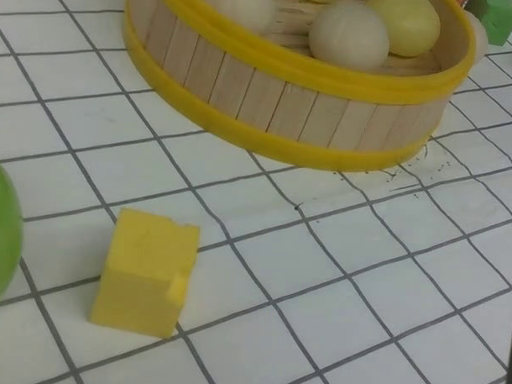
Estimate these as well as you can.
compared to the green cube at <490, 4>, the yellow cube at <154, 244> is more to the left in this shot.
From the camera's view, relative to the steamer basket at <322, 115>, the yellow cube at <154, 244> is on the left.
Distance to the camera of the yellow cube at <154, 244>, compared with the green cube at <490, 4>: closer.
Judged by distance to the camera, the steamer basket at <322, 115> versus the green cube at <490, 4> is closer.
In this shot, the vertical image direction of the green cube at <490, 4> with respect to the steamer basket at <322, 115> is up.
